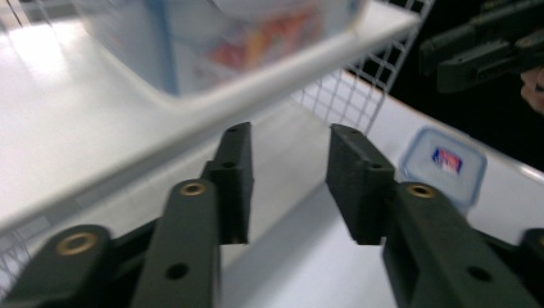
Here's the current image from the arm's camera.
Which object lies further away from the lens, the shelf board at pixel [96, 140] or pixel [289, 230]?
pixel [289, 230]
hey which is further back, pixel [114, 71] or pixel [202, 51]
pixel [114, 71]
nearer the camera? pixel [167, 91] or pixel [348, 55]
pixel [167, 91]
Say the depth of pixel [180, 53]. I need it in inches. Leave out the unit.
4.8
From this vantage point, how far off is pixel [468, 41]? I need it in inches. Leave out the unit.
8.1
